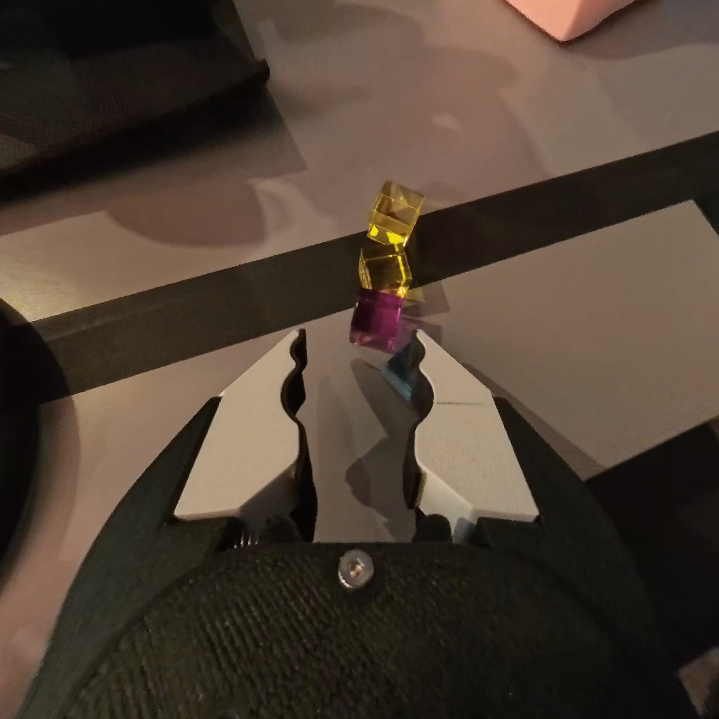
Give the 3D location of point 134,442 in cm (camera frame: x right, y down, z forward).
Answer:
(-11.7, 4.3, 15.7)

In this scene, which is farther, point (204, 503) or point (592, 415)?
point (592, 415)

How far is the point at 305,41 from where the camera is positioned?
235 millimetres

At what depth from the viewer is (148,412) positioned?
161 millimetres

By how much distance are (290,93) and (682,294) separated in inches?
12.18

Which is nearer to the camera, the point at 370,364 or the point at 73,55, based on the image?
the point at 370,364

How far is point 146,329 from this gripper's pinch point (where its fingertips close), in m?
0.122

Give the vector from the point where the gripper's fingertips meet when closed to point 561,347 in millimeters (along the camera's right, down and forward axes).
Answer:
(127, 6, 35)

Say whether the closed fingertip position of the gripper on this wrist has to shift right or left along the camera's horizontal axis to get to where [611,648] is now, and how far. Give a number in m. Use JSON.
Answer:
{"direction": "right", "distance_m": 0.037}

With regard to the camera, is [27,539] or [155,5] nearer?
[27,539]

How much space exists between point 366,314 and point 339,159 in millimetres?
126

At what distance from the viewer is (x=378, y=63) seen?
23.5 cm

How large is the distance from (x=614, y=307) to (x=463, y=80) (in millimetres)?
208

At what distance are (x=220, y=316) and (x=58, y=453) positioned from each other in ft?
0.343

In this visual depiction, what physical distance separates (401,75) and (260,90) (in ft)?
0.356

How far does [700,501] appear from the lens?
0.171 m

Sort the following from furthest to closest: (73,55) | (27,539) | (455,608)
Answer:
1. (73,55)
2. (27,539)
3. (455,608)

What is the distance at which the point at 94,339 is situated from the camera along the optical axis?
0.168 metres

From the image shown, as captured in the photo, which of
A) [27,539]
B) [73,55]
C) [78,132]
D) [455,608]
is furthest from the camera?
[73,55]

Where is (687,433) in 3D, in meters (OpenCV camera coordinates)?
(0.196, 0.044, 0.181)

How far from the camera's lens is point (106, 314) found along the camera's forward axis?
17.2 cm

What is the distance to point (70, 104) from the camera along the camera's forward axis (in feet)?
0.633

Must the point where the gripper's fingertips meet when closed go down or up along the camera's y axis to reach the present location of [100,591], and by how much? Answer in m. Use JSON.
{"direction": "down", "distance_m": 0.053}

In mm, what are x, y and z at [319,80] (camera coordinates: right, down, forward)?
(-30, -210, 227)

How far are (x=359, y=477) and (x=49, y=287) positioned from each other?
0.207m

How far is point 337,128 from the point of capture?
0.712ft

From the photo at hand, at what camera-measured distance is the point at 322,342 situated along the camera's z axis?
7.00 inches
